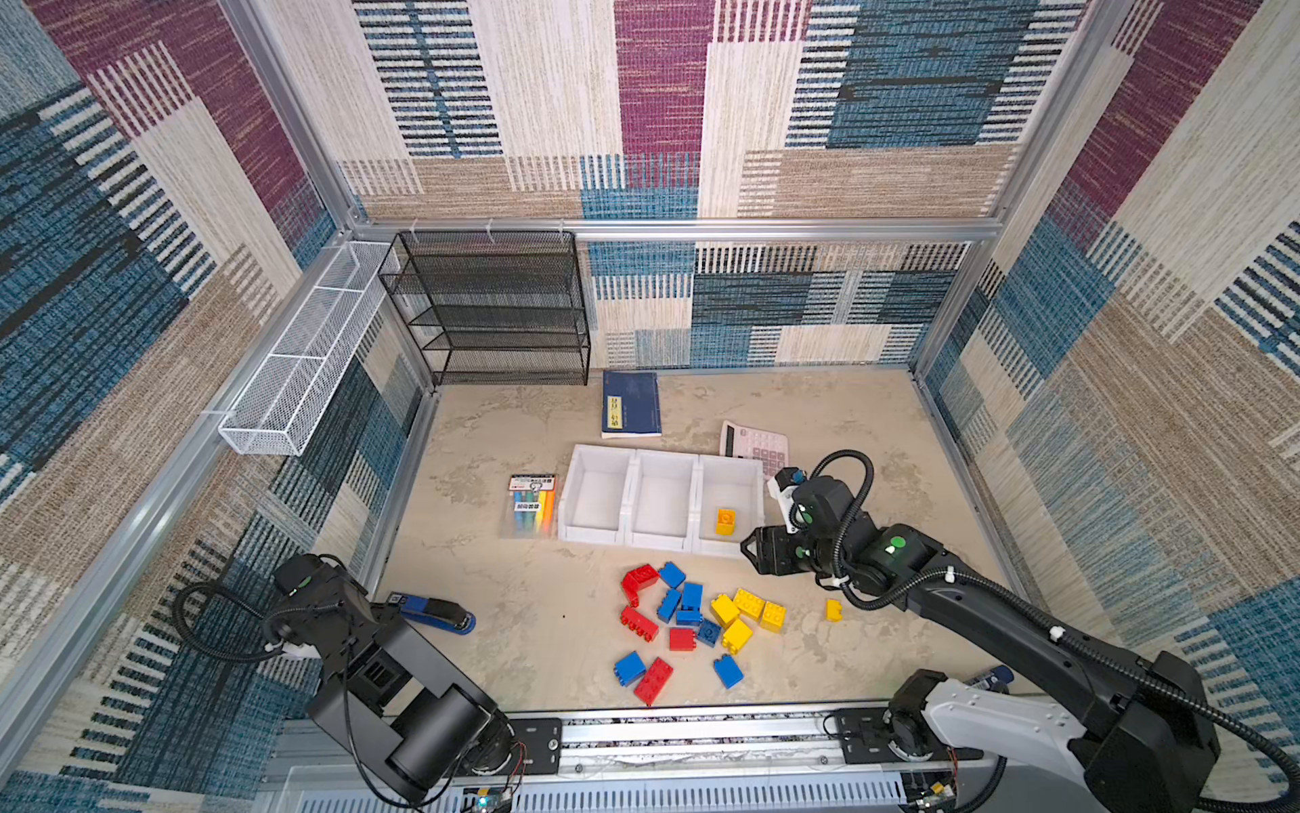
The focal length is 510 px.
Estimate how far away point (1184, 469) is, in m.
0.643
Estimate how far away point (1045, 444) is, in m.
0.878
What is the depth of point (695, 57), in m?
0.754
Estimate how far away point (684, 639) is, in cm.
84.2
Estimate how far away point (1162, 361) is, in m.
0.664
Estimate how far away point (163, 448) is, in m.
0.595
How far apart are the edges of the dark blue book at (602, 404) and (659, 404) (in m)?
0.127
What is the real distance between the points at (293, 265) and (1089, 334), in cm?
124.1
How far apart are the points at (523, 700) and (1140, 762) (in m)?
0.721
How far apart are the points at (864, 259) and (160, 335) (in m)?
1.120
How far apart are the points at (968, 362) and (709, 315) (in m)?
0.560
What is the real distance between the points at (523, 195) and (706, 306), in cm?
43.6
